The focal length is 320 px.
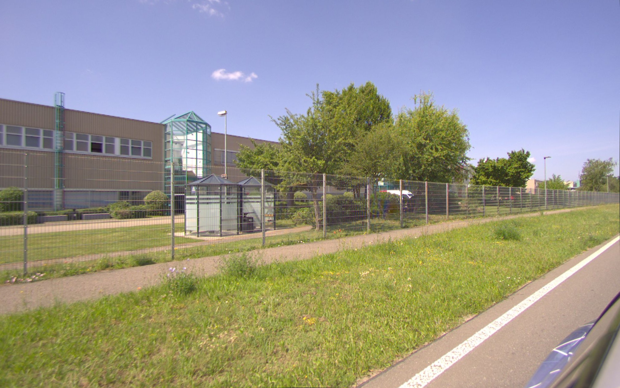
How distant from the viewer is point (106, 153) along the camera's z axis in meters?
33.5

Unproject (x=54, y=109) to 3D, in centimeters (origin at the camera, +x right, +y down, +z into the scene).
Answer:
(-2387, -735, 3046)

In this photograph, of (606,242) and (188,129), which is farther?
(188,129)

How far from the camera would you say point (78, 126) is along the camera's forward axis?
31763 mm

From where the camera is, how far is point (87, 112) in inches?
1274

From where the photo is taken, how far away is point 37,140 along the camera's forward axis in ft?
97.3

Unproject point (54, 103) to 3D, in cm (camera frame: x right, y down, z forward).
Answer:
(-2416, -804, 3081)

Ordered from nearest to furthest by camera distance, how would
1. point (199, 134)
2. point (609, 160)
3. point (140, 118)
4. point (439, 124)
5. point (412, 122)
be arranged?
point (412, 122) → point (439, 124) → point (140, 118) → point (199, 134) → point (609, 160)

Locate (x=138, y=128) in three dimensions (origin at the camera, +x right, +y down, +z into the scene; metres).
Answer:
(-18.72, -6.57, 35.72)

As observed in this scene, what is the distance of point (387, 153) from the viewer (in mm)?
16212

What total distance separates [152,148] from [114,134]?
3.95 meters

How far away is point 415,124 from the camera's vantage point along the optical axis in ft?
59.6

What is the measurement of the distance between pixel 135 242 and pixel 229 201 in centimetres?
685

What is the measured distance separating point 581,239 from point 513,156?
44294 millimetres

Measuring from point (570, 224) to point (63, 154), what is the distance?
128 feet

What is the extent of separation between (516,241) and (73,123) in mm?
37289

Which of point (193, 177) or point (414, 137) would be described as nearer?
point (414, 137)

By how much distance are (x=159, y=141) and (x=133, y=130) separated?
9.60 ft

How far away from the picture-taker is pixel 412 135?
1892 centimetres

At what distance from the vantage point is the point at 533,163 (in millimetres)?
45840

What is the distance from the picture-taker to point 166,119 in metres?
40.1

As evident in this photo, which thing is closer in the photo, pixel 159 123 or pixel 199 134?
pixel 159 123

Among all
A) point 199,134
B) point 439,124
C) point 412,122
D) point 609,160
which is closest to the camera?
point 412,122
